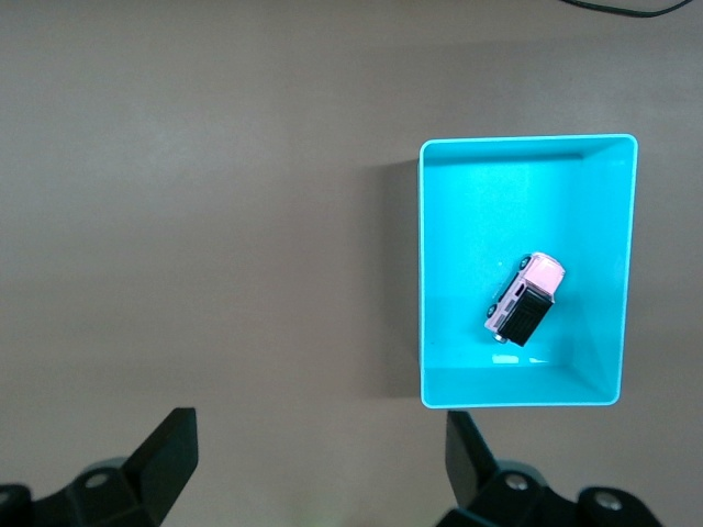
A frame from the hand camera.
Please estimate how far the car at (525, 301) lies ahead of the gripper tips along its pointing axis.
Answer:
Approx. 0.341 m
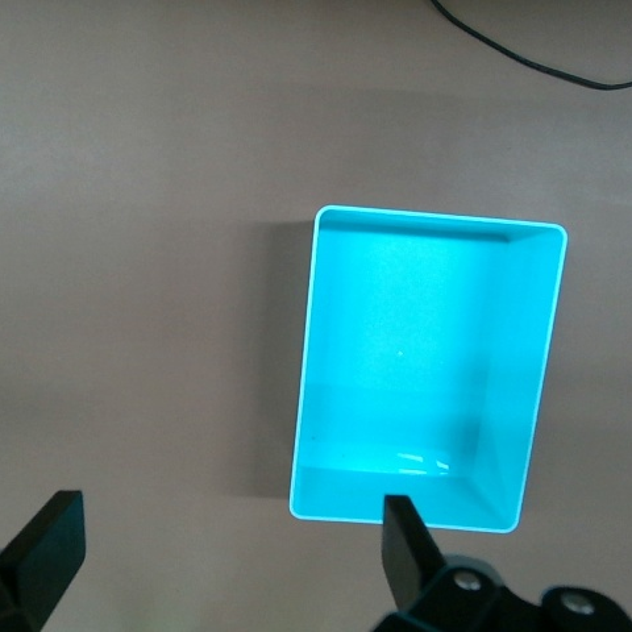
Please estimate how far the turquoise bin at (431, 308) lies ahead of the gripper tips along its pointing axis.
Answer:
Approx. 0.402 m
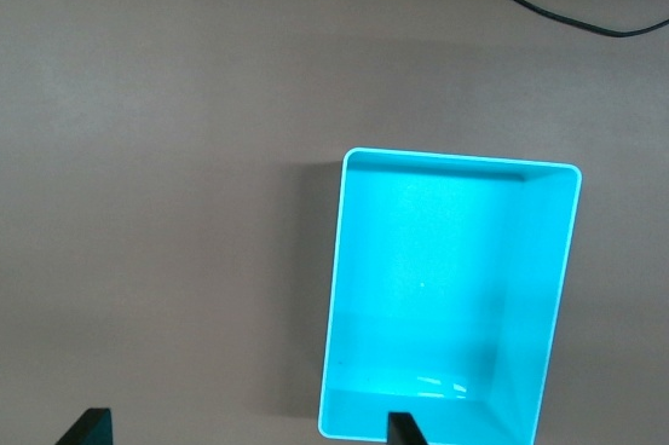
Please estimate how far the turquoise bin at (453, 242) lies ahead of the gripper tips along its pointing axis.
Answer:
Approx. 0.392 m
